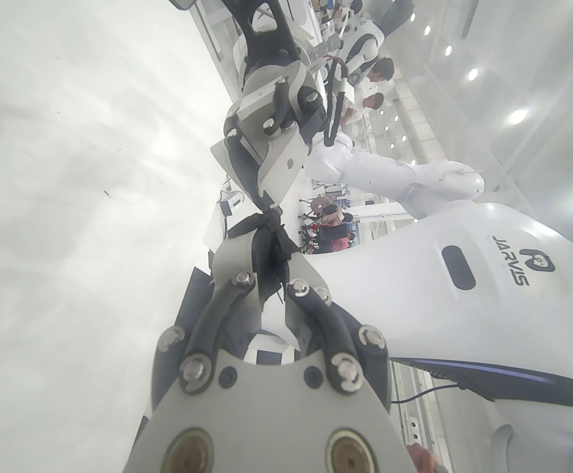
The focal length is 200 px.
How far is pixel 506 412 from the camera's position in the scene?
27.2cm

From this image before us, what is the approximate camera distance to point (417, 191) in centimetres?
48.1

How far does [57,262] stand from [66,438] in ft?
0.675

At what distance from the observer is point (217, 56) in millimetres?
1785

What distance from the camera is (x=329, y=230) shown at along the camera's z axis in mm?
3822

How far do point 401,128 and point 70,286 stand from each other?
6479 millimetres

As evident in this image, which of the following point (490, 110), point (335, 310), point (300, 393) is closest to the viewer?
point (300, 393)

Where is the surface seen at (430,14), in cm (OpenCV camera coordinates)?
(338.2, -480.7, 434.4)

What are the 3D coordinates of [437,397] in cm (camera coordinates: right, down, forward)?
(300.1, 299.9, 369.7)

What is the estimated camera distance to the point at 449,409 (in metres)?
3.510

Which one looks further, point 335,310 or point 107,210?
point 107,210

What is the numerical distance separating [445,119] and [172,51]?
6.216 metres

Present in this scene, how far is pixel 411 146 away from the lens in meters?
4.791

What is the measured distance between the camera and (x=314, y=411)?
2.03 inches

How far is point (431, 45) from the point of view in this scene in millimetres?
4639

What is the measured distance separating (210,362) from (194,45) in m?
0.698

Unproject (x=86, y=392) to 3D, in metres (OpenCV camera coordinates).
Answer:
(-0.240, 0.200, 0.253)

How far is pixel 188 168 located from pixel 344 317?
1.543 ft

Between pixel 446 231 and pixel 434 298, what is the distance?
0.116 m

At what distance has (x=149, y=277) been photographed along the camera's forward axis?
0.345 metres

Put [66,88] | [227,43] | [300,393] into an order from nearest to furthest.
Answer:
1. [300,393]
2. [66,88]
3. [227,43]

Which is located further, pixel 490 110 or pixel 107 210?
pixel 490 110

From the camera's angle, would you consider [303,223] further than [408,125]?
No
